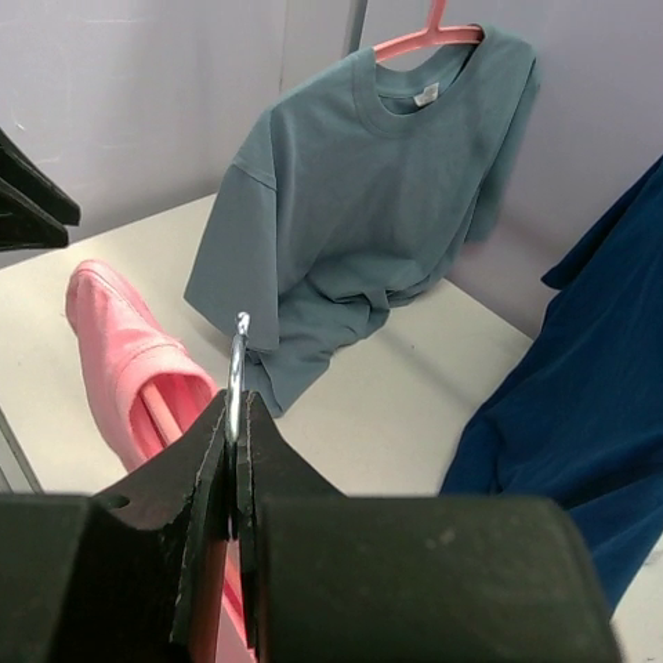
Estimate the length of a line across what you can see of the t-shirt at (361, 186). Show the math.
Actual size ~ 51.2 cm
Edges: (208, 317), (528, 44)
Apparent size = sqrt((528 - 208)**2 + (317 - 44)**2) = 421 px
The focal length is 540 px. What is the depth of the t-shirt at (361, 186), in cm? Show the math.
Depth = focal length * actual size / apparent size = 540 * 51.2 / 421 = 65.7 cm
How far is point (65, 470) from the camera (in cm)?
63.8
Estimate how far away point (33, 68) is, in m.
0.75
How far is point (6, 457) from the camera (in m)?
0.65
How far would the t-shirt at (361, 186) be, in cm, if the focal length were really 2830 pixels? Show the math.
Depth = focal length * actual size / apparent size = 2830 * 51.2 / 421 = 344.2 cm
